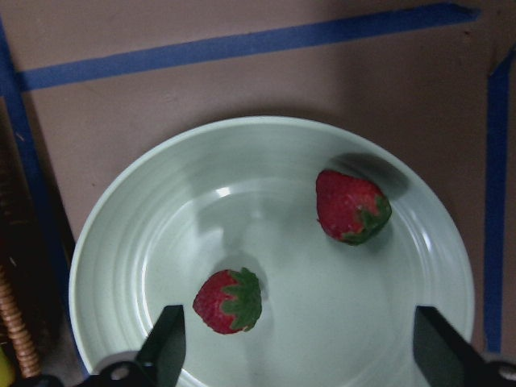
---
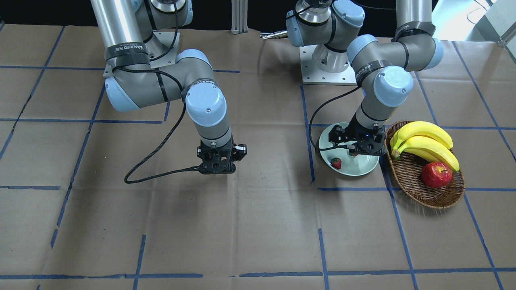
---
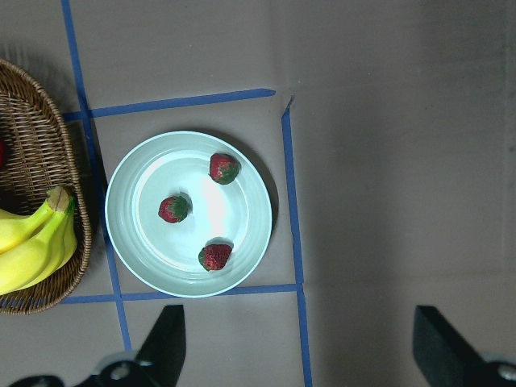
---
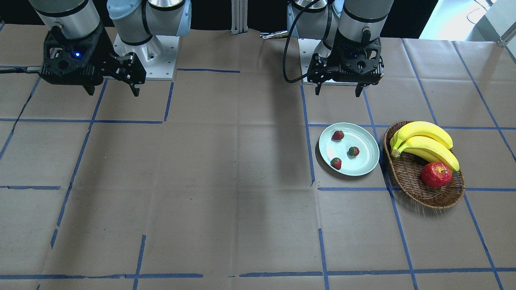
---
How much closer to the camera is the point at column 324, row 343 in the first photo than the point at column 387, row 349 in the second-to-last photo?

26.9cm.

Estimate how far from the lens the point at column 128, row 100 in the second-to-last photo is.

44.4cm.

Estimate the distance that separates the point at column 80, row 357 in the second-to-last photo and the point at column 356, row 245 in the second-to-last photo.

40.9cm.

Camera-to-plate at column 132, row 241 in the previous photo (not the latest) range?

46.4cm.

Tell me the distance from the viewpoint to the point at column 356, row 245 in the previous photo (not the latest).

45.4cm.

